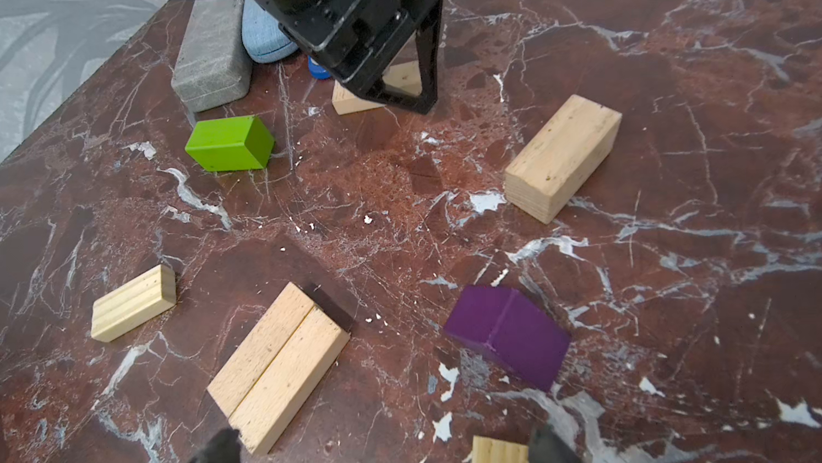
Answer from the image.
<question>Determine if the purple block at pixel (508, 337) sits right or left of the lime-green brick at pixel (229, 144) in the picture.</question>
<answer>right</answer>
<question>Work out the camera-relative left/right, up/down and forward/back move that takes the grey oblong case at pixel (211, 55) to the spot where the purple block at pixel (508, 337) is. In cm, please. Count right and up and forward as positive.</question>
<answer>[21.9, -20.2, -18.0]</answer>
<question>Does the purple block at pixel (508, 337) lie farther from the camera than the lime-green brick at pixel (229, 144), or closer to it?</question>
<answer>closer</answer>
